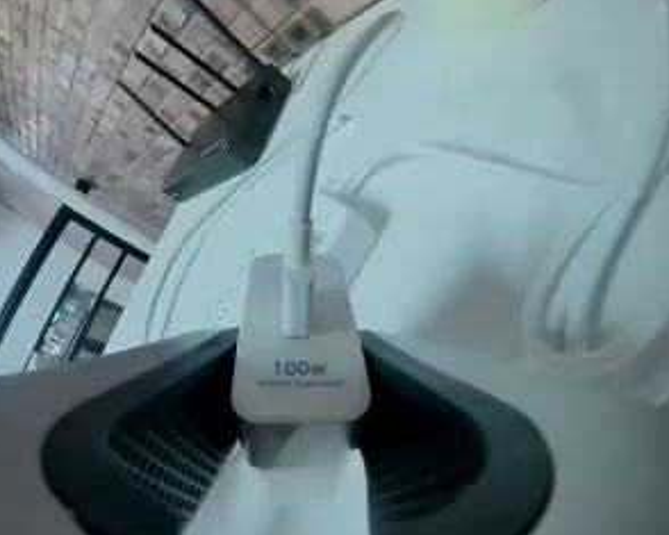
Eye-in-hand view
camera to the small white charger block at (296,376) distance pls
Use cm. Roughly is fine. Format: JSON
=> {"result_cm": 8}
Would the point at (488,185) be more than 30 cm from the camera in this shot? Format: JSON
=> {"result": false}
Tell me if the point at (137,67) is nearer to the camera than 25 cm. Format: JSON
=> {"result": false}
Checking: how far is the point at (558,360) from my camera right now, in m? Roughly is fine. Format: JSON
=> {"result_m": 0.11}
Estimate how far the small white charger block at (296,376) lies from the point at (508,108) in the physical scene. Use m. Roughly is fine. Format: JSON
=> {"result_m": 0.18}
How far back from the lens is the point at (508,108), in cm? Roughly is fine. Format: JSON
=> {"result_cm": 17}
